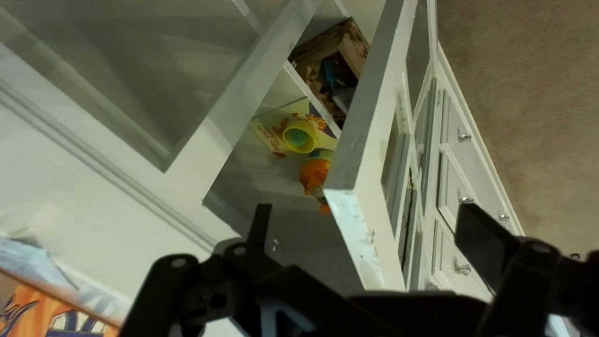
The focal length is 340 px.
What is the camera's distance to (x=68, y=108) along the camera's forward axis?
0.252 metres

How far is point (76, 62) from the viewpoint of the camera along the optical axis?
0.634 m

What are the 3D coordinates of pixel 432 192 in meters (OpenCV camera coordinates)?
(0.310, 0.050, 0.818)

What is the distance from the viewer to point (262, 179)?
73.5 centimetres

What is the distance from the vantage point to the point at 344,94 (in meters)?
0.804

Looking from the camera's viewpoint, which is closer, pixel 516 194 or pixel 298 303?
pixel 298 303

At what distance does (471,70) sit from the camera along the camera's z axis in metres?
1.088

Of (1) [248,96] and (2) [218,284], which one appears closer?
(2) [218,284]

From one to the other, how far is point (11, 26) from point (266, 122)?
46.7cm

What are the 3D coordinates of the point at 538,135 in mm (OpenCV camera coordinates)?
(813, -121, 1184)

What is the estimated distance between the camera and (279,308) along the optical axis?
0.090 metres

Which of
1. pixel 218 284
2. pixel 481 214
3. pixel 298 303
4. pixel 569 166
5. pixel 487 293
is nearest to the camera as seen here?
pixel 298 303

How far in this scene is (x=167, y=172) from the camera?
29.9 cm

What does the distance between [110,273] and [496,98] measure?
1.213 m

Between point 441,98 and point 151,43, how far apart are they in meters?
0.813

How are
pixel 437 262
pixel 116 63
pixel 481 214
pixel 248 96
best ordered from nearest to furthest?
pixel 481 214, pixel 248 96, pixel 116 63, pixel 437 262

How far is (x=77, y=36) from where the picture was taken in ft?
1.924

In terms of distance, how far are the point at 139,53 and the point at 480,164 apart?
108.4 cm

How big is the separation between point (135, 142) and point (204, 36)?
325 millimetres

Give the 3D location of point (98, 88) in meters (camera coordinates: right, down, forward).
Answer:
(-0.396, -0.161, 0.670)

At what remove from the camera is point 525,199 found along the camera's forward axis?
141.2cm

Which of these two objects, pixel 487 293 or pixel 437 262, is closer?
pixel 437 262

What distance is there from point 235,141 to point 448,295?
0.300 metres
